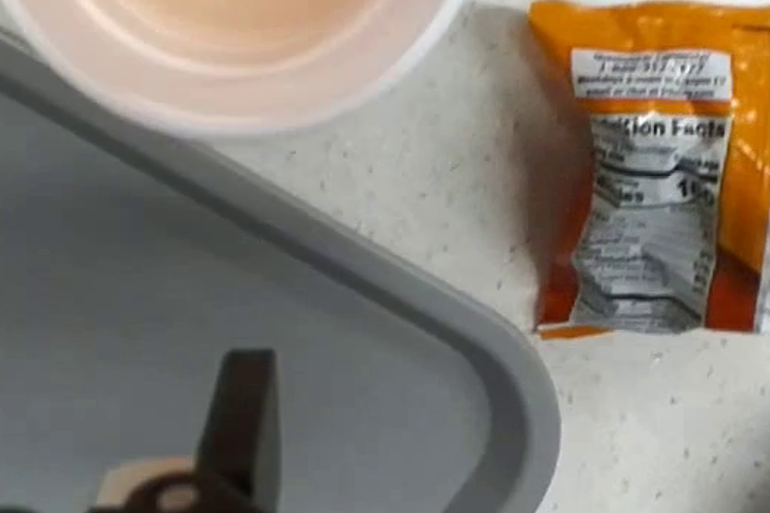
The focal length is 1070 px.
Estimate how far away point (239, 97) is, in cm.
21.5
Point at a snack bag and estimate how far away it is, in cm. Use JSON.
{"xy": [729, 229], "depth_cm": 28.7}
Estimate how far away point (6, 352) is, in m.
0.34
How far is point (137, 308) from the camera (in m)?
0.34
